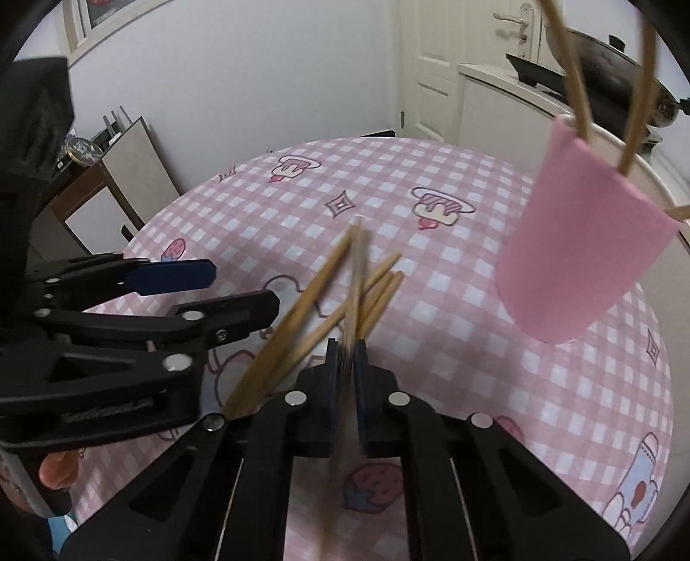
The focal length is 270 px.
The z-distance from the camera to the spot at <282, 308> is 159 millimetres.
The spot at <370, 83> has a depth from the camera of 1220 millimetres.
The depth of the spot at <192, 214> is 231 millimetres.
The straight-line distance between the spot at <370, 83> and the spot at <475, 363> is 1612 millimetres.
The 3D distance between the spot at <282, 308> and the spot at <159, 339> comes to 96 millimetres.
